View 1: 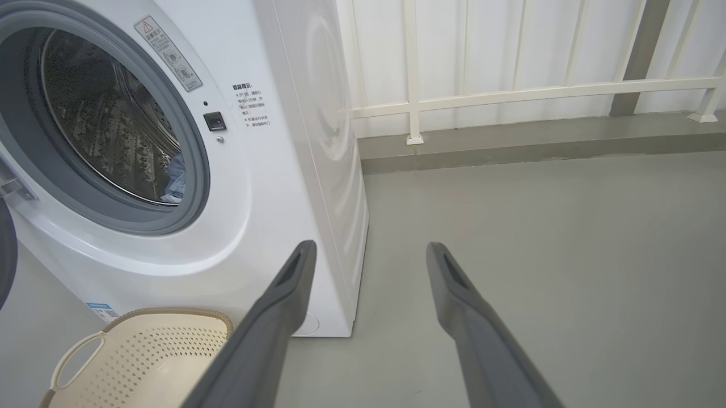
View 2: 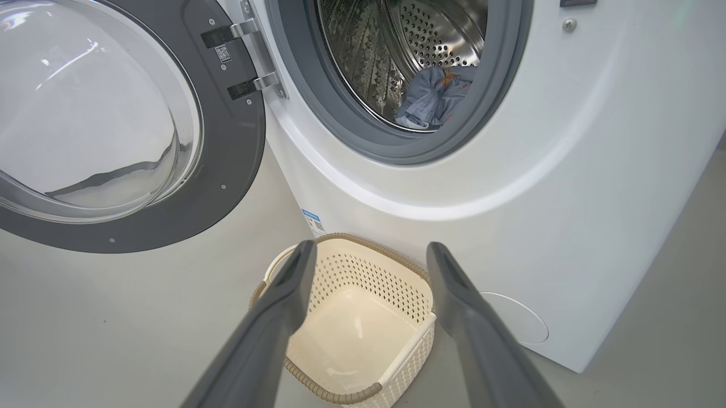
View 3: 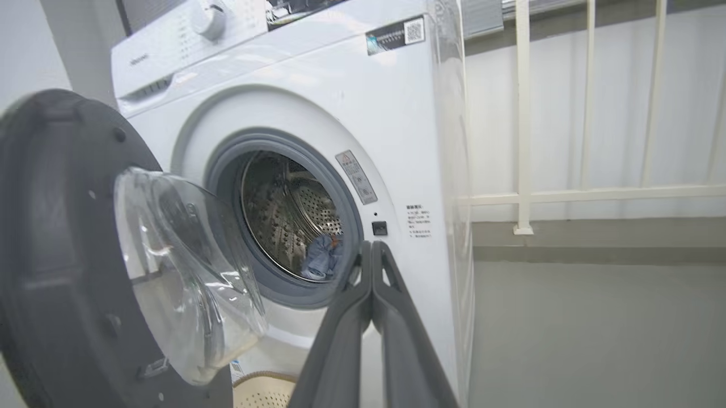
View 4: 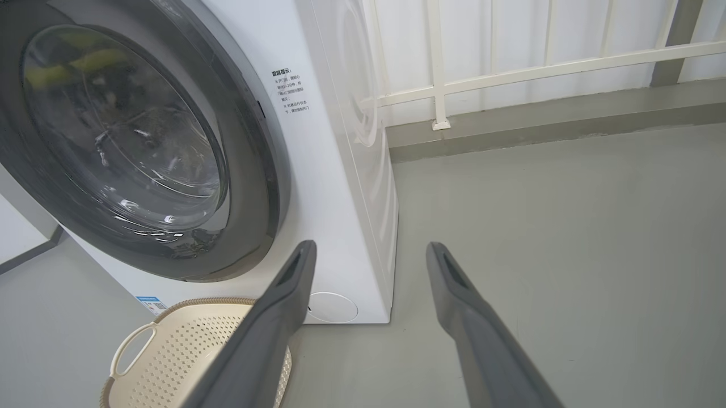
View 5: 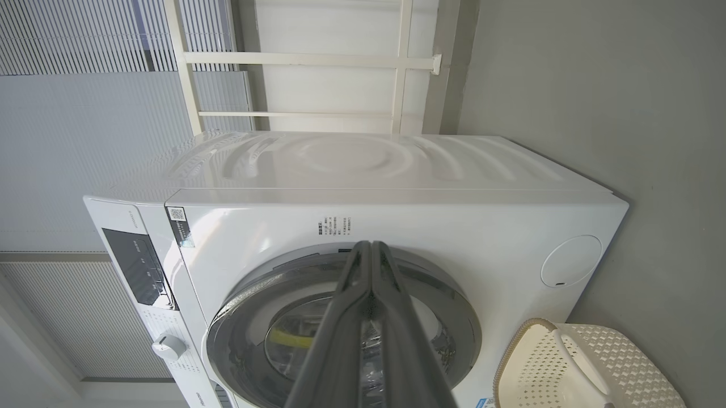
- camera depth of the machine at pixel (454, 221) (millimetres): 388
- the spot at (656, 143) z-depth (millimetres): 370
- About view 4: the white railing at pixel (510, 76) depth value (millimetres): 975
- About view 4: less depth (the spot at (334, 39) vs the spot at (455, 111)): spot at (334, 39)
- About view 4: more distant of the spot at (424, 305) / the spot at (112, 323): spot at (112, 323)
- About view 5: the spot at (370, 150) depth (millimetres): 578
